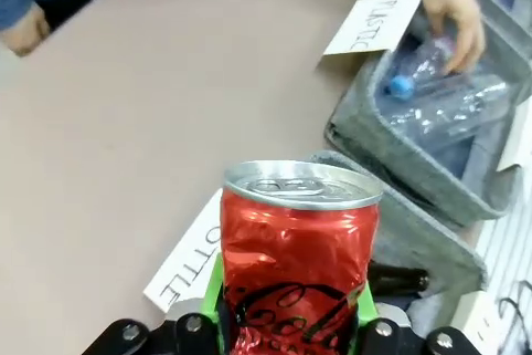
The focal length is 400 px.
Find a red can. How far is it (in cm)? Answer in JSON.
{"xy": [298, 220], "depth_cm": 11.4}
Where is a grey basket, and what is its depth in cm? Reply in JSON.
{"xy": [370, 129], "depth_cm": 40.6}
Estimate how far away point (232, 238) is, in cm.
12.2
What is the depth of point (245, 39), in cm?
49.7
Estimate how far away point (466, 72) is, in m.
0.498
